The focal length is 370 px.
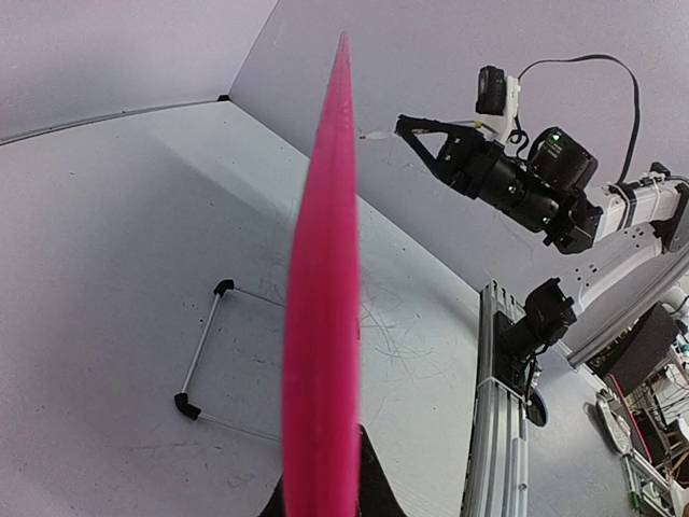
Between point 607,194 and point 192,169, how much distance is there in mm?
588

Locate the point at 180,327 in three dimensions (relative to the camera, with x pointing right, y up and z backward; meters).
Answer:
(-0.148, -0.072, -0.324)

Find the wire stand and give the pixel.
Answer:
(196,360)

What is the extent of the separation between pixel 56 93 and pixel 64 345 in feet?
1.264

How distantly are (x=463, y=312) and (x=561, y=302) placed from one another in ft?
0.617

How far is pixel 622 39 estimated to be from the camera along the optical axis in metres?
0.470

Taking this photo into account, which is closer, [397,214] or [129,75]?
[129,75]

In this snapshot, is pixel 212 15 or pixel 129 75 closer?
pixel 129 75

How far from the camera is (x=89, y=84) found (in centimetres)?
43.8

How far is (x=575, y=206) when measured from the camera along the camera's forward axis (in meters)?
0.366

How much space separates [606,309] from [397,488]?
2.300ft

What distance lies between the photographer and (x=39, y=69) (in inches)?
13.43

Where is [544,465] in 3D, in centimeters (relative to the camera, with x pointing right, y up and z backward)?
(32.4, -33.2, -43.9)

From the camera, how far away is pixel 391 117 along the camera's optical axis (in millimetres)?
701

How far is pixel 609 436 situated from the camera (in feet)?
1.981

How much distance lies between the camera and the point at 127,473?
8.04 inches

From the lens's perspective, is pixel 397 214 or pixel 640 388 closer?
pixel 397 214

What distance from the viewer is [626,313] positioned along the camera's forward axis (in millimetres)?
668
